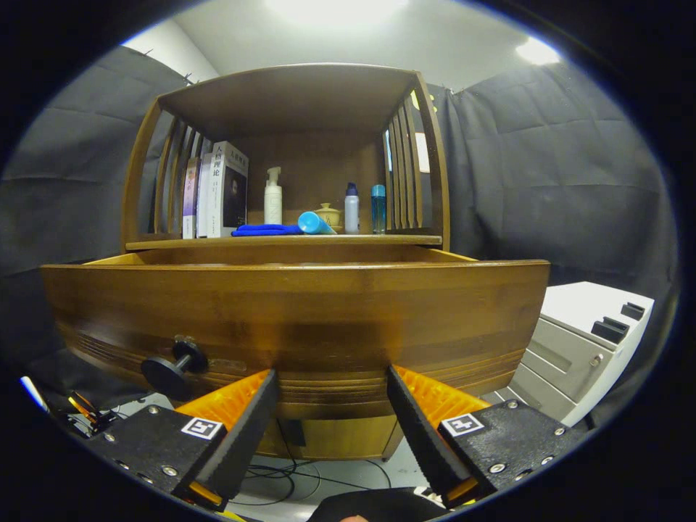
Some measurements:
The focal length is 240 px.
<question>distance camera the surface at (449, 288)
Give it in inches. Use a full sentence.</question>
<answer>Measured from the camera, the surface at (449, 288) is 5.2 in away.</answer>
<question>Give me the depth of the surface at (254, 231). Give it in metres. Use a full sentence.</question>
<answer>Relative to the camera, the surface at (254, 231) sits at a depth of 0.482 m.</answer>
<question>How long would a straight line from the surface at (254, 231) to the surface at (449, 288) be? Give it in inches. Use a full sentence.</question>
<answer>Taking depth into account, the surface at (254, 231) and the surface at (449, 288) are 17.6 in apart.</answer>
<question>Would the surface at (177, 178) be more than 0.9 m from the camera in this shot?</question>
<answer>no</answer>
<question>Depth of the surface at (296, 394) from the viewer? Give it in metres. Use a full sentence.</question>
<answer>The distance from the camera to the surface at (296, 394) is 0.136 m.</answer>
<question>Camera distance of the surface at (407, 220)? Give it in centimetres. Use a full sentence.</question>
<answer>The camera sees the surface at (407, 220) at a depth of 48.2 cm.</answer>
